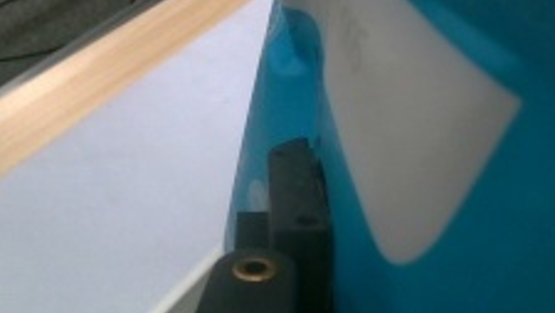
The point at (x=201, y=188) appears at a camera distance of 34 cm.
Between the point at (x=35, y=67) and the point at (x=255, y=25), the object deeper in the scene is the point at (x=35, y=67).
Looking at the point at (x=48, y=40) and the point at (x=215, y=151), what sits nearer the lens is the point at (x=215, y=151).
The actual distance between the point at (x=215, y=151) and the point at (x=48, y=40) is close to 114 cm.
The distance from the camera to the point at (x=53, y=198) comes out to 33 cm.
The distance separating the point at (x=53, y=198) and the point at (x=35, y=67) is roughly 106 cm.
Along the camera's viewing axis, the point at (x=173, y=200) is 34 cm out.
